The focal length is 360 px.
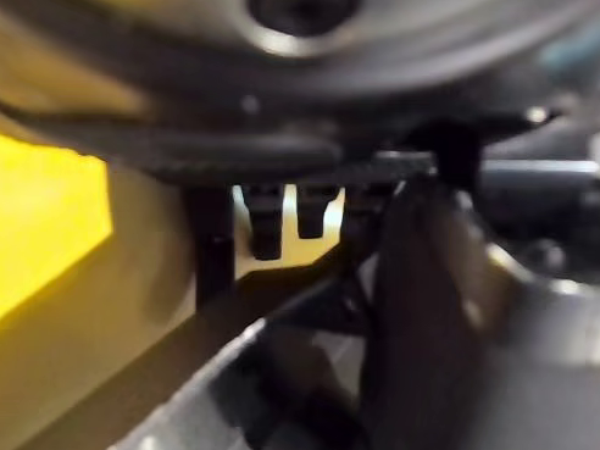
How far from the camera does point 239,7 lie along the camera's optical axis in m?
0.043

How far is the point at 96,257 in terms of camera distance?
0.110m

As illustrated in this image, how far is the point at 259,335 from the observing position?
65 mm

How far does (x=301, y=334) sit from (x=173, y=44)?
54 mm

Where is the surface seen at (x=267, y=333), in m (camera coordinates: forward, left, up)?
(0.066, 0.006, -0.020)

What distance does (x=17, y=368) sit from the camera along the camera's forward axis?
9.7 centimetres

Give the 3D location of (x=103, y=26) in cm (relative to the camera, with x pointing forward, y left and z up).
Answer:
(4.5, 2.4, 2.4)

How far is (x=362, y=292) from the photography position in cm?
7.3

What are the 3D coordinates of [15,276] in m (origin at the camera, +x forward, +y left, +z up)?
(0.101, 0.081, -0.015)

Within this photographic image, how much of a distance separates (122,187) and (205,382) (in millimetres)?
73

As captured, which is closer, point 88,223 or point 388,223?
point 388,223

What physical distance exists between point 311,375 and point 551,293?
5.2cm

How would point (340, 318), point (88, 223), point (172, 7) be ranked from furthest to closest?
1. point (88, 223)
2. point (340, 318)
3. point (172, 7)

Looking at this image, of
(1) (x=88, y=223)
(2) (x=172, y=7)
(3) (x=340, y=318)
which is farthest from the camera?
(1) (x=88, y=223)

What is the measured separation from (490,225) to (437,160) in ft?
0.041

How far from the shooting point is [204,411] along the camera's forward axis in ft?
0.213

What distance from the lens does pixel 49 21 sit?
4.4cm

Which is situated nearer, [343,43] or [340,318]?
[343,43]

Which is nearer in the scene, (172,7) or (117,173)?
(172,7)

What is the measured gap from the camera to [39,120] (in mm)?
54

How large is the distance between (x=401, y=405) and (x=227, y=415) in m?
0.032

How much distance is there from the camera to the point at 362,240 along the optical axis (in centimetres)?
8.3

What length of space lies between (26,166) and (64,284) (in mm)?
36
